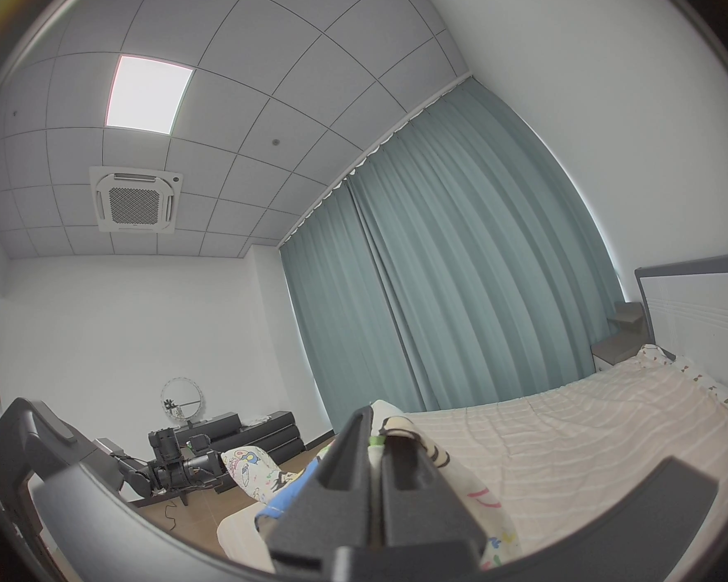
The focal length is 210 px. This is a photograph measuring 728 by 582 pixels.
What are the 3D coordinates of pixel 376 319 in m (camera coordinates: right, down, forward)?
(0.126, 0.277, 2.054)

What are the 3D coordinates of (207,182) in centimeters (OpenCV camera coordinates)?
(-153.8, -106.8, 167.6)

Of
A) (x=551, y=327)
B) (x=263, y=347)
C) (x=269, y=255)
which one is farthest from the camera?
(x=269, y=255)

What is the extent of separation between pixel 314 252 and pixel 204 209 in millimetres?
1426

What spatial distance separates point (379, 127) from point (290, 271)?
2213 mm

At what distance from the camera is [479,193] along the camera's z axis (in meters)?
1.415

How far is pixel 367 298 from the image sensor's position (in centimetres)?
213.2

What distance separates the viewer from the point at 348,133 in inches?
71.01

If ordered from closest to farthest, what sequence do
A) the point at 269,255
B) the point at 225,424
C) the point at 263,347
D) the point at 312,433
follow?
the point at 225,424 → the point at 312,433 → the point at 263,347 → the point at 269,255

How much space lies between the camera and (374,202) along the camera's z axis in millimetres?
2062

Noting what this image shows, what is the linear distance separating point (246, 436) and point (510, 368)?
2.661 meters

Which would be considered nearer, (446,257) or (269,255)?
(446,257)

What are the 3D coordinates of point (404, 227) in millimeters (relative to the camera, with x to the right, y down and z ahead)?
(361, -569, 1848)

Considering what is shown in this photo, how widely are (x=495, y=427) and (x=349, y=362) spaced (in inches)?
67.56

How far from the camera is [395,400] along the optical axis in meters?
1.906

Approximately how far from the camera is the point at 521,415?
85.0 centimetres

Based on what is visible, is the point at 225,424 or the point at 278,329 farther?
the point at 278,329

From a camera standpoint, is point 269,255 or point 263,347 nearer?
point 263,347

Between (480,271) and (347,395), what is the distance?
6.584 ft

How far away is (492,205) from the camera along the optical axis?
1.364 m

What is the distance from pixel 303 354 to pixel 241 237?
185.3 cm

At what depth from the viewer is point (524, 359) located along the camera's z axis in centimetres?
122.9

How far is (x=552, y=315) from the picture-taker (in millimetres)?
1121
